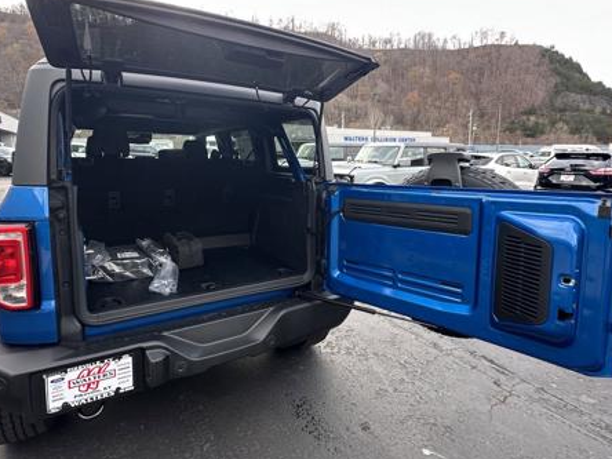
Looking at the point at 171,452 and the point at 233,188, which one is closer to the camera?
the point at 171,452

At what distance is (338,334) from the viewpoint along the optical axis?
11.7 ft

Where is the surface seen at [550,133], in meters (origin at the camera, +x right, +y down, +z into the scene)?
(41.05, -16.28, 65.09)

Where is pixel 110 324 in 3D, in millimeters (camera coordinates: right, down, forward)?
(-896, 431, 1893)

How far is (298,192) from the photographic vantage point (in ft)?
9.13

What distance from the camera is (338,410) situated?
250 centimetres

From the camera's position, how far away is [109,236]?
3.32 m

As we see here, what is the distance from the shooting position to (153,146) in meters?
4.15

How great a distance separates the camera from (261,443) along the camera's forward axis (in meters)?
2.21

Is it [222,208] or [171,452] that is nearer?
[171,452]

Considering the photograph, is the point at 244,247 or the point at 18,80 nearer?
the point at 244,247

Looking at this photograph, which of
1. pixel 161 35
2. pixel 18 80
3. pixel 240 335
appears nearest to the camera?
pixel 161 35

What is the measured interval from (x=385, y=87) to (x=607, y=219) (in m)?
82.7

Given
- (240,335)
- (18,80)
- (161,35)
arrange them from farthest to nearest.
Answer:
(18,80) → (240,335) → (161,35)

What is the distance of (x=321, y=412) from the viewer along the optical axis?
8.10ft

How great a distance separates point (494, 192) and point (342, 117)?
52272 mm

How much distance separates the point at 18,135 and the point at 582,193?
2268mm

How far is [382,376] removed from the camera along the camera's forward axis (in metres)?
2.90

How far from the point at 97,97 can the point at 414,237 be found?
73.6 inches

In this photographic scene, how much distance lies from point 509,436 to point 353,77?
220 centimetres

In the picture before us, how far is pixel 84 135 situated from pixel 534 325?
3401 mm

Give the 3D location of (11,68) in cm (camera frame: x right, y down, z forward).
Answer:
(-4512, -2490, 6071)

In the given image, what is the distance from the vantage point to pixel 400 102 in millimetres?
74846
